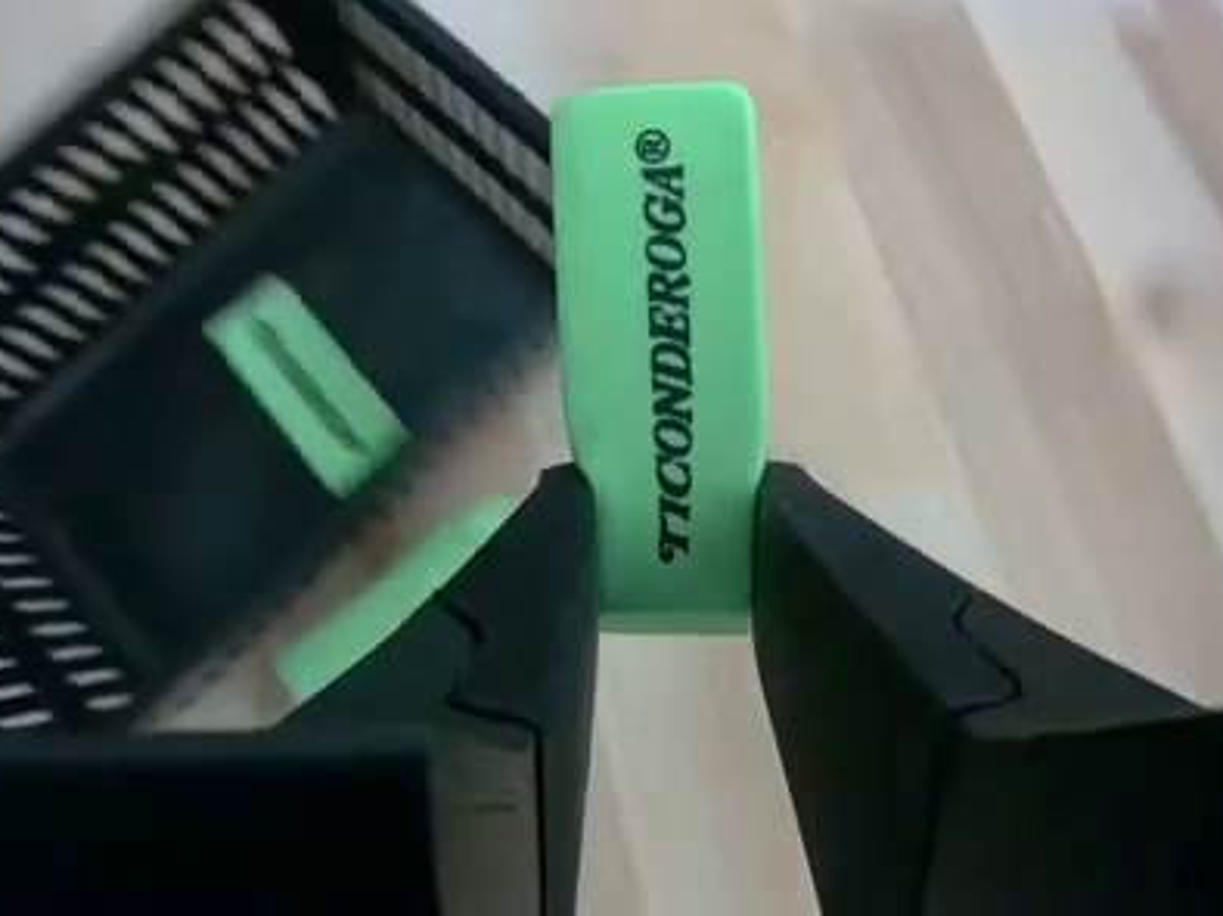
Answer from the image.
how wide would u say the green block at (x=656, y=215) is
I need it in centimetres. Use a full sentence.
Side to side, the width of the green block at (x=656, y=215) is about 1.9 centimeters.

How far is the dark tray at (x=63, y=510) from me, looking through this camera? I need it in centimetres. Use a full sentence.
From the lens, the dark tray at (x=63, y=510) is about 23.8 centimeters away.

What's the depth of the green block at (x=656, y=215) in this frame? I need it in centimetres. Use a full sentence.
Seen from the camera, the green block at (x=656, y=215) lies at a depth of 9.6 centimeters.

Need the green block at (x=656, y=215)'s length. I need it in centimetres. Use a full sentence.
A ruler laid along the green block at (x=656, y=215) would read about 5.3 centimeters.

